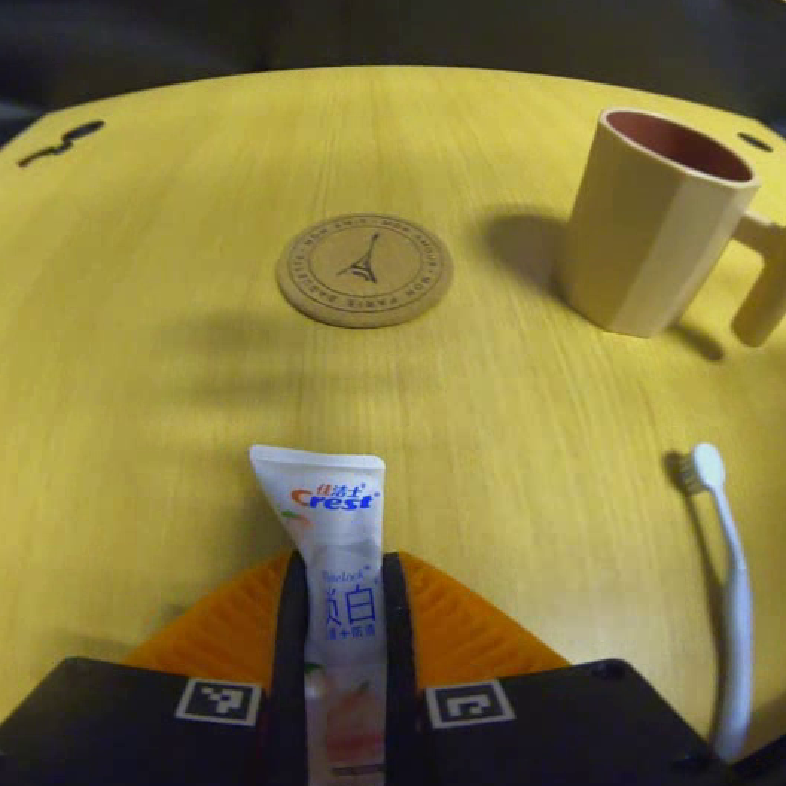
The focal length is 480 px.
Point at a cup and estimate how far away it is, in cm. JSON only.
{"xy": [666, 191], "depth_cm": 13.9}
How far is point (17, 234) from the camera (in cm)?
28.9
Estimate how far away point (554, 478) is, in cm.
16.5
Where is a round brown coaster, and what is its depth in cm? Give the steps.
Location: (368, 265)
Opposite edges: (277, 270), (451, 270)
Size in pixels = 451 − 277 = 174 px
True size ≈ 8.9 cm
Distance = focal length × true size ÷ size in pixels = 480 × 8.9 ÷ 174 = 24.6 cm
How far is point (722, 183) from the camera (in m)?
0.12
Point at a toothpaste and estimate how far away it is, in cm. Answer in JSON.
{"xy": [322, 486], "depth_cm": 13.5}
